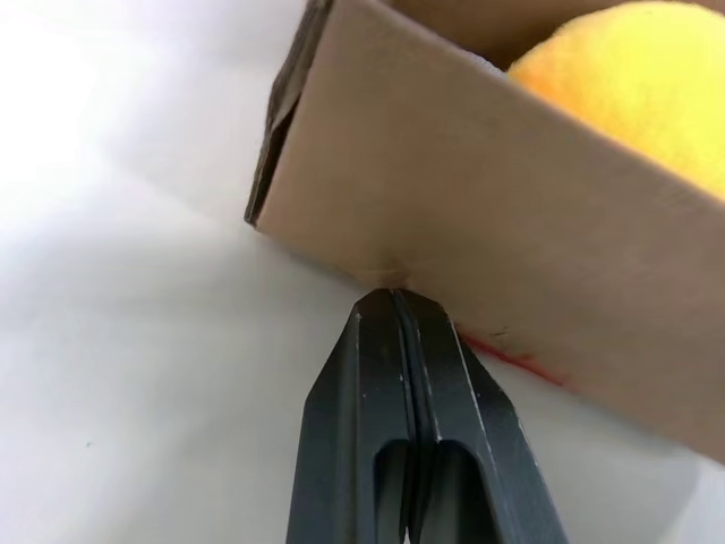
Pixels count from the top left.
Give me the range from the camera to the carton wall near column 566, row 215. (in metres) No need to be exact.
0.06
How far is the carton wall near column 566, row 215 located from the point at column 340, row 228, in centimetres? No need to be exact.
4
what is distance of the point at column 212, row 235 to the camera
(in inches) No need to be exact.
4
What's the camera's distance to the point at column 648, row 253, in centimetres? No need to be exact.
6
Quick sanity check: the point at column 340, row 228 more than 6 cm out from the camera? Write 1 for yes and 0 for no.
1
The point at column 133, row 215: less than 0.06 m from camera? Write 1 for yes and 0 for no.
0
